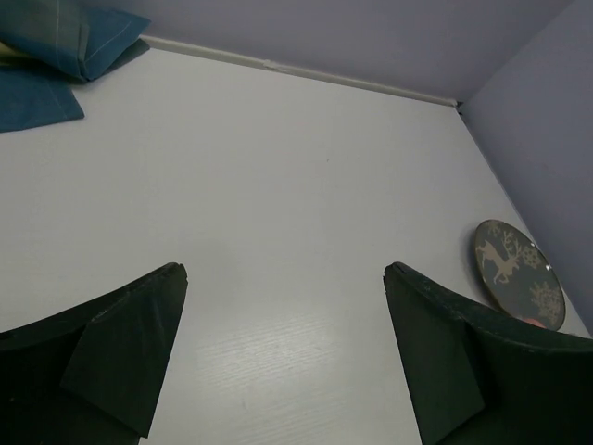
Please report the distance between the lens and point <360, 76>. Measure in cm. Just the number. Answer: 75.9
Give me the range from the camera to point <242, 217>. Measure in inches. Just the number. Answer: 18.0
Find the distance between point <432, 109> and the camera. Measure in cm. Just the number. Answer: 82.8
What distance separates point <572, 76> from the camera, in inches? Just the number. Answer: 28.5
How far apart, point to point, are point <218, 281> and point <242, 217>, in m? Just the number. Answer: 0.093
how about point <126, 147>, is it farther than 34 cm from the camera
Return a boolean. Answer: true
